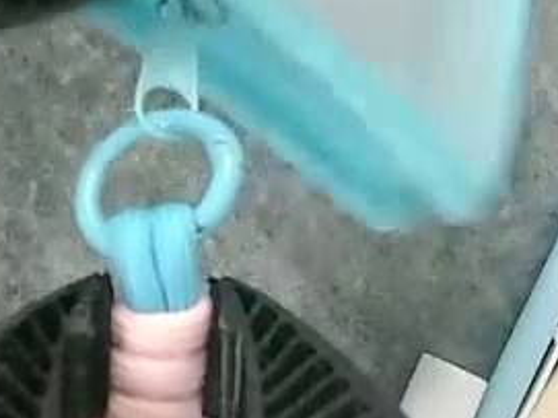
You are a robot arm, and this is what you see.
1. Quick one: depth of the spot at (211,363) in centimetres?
13.0
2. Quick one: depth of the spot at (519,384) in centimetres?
27.8
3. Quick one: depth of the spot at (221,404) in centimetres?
12.7
